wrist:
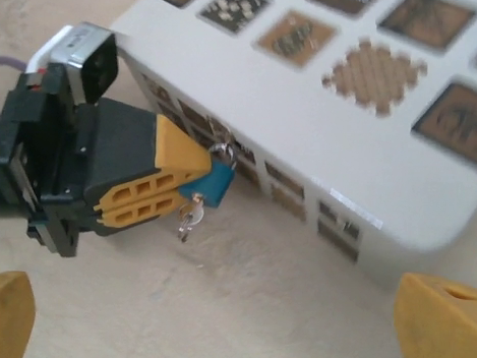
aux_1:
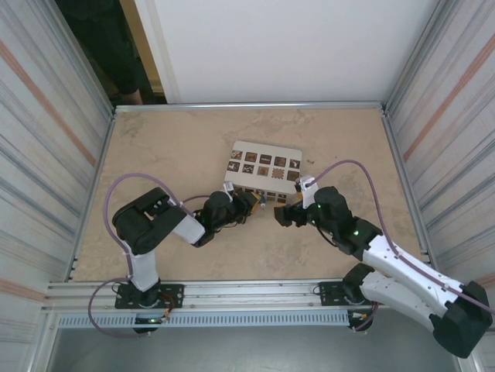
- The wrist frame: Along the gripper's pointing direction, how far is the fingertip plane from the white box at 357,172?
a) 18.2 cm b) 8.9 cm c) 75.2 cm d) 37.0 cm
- b
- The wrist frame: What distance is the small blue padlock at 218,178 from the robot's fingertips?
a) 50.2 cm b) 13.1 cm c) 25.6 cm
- b
